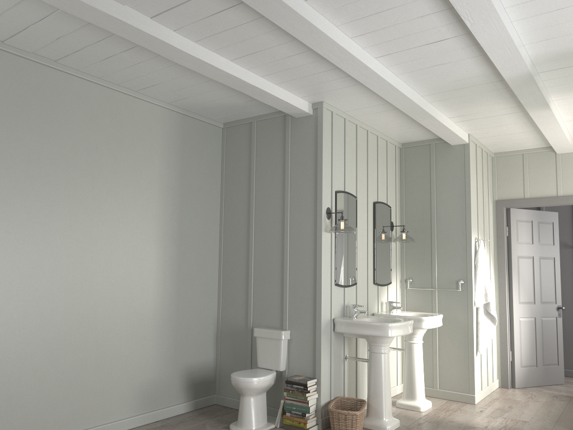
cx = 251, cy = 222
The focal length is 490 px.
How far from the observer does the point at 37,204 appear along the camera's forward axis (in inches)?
137

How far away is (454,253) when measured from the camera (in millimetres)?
5241

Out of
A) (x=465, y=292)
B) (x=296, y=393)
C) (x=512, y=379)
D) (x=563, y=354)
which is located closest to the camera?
(x=296, y=393)

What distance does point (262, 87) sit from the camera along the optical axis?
150 inches

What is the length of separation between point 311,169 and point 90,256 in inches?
78.2

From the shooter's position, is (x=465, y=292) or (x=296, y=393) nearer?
(x=296, y=393)

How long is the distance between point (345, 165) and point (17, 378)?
3176 millimetres

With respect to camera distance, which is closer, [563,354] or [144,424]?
[144,424]

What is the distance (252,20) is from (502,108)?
106 inches

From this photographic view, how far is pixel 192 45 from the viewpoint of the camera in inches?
127

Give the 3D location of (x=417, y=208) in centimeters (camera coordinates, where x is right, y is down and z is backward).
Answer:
(185, -16, -552)

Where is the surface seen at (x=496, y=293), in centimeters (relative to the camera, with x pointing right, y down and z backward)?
(291, 84, -588)

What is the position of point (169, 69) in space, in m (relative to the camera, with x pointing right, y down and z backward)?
(-0.62, -1.15, -3.71)

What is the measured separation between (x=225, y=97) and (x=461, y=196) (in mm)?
2761

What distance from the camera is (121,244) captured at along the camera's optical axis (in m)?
4.02

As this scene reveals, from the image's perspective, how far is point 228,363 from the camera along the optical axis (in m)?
4.74

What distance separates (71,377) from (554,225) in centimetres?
580

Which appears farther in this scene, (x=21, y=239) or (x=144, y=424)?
(x=144, y=424)

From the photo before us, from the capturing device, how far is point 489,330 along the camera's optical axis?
16.9 ft

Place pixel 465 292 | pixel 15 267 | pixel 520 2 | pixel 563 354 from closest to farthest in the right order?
pixel 520 2, pixel 15 267, pixel 465 292, pixel 563 354

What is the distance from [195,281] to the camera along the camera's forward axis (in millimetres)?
4651

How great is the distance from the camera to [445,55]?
3.36 meters

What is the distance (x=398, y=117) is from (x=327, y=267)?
5.38 feet
